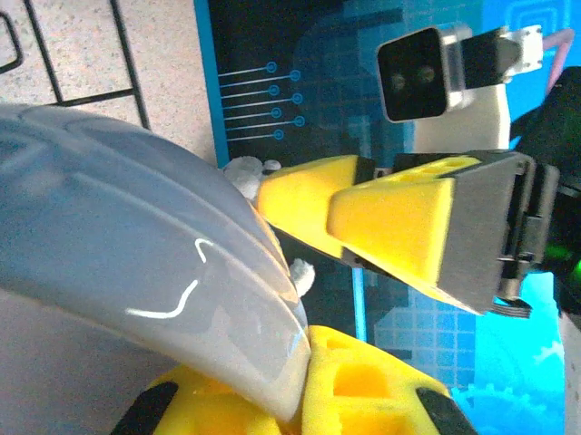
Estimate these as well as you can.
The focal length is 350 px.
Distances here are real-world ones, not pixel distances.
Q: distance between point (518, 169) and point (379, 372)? 11.4 cm
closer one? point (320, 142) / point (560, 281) point (560, 281)
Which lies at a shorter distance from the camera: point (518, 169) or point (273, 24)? point (518, 169)
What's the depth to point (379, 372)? 6.7 cm
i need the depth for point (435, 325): 62.5 cm
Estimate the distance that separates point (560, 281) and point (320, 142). 42.3 cm
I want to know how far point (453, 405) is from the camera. 5.7 cm
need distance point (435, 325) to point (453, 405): 63.5 cm
